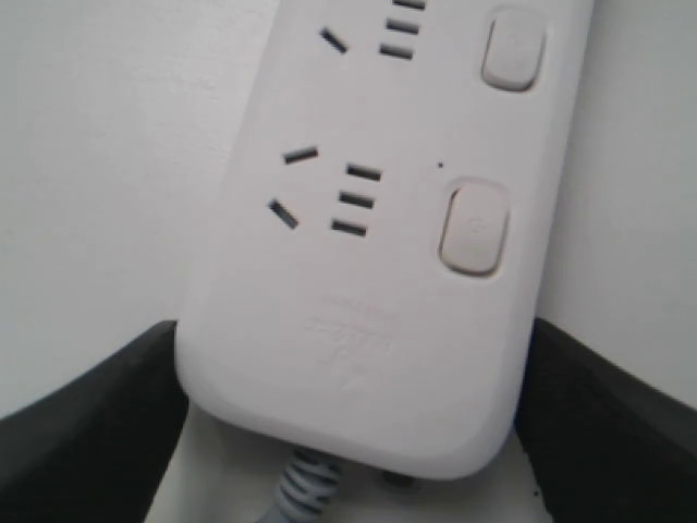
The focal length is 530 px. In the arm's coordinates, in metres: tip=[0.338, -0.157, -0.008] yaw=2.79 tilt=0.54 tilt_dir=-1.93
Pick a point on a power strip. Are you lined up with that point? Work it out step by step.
Power strip: pixel (381, 274)
Where the gripper would land: (353, 380)
Error right in the picture ≈ 0.005 m
Error up in the picture ≈ 0.022 m
Picture right, in the arm's axes = (cos(yaw), sin(yaw)) = (cos(2.79), sin(2.79)) = (-0.939, 0.344)
Picture up, in the arm's axes = (-sin(yaw), cos(yaw)) = (-0.344, -0.939)
Move = error right * picture right + error up * picture up = 0.005 * (-0.939, 0.344) + 0.022 * (-0.344, -0.939) = (-0.012, -0.019) m
Goal = tip + move = (0.338, -0.157) + (-0.012, -0.019) = (0.326, -0.176) m
Distance to move = sqrt((-0.012)^2 + (-0.019)^2) = 0.022 m
Lined up (within 0.02 m)? 0.022 >= 0.02, so no
